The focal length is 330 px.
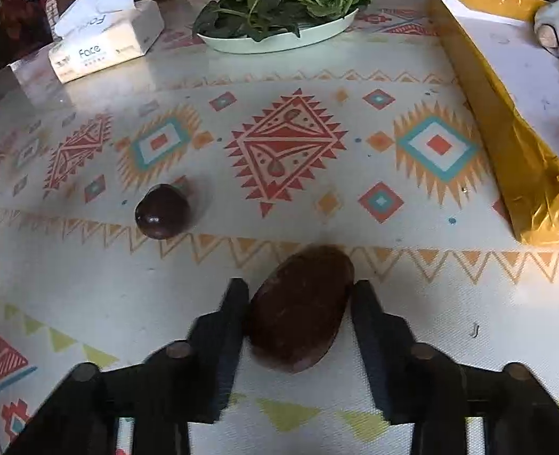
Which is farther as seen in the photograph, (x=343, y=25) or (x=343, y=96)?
(x=343, y=25)

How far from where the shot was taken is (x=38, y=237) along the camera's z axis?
18.4 centimetres

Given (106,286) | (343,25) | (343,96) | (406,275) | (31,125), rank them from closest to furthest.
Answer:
(406,275) < (106,286) < (343,96) < (343,25) < (31,125)

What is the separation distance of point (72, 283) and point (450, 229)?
20.0 cm

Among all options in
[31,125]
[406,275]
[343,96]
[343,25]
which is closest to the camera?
[406,275]

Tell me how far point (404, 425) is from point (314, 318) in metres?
0.054

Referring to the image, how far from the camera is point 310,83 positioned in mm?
222

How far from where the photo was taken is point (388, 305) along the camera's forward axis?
0.408 ft

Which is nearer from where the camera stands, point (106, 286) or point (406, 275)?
point (406, 275)

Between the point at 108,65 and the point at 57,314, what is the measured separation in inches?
12.30

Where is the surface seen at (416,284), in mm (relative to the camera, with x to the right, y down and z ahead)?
(56, 24, 127)

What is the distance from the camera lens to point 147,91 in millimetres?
265

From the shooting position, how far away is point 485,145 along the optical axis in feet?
0.531

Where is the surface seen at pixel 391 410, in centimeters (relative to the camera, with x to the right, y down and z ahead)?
(2.6, 4.4, 6.6)

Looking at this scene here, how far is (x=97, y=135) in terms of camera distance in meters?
0.240

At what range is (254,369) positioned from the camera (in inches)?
4.71

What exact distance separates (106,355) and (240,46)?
0.846 ft

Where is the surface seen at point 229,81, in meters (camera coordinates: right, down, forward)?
(-0.041, -0.116, 0.244)

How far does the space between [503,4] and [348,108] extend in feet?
0.891

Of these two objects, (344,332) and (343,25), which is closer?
(344,332)

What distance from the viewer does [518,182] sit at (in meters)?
0.120

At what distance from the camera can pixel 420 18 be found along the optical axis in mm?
276

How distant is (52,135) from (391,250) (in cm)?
32.3
